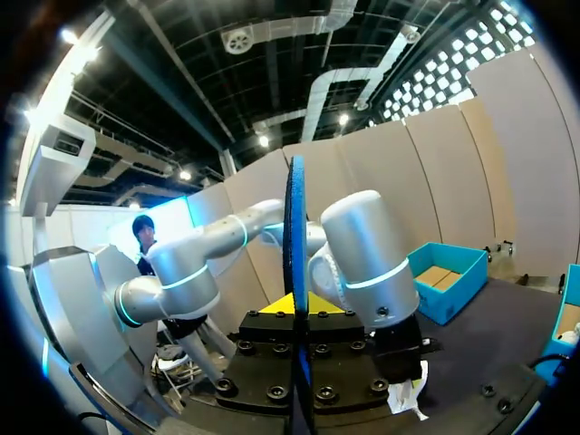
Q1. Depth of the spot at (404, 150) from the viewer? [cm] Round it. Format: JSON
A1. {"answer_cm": 175}

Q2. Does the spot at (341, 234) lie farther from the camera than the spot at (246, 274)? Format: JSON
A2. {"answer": false}

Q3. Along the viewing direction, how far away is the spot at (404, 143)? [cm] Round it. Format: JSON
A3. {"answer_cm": 174}

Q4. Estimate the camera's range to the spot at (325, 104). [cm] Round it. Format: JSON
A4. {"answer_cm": 556}

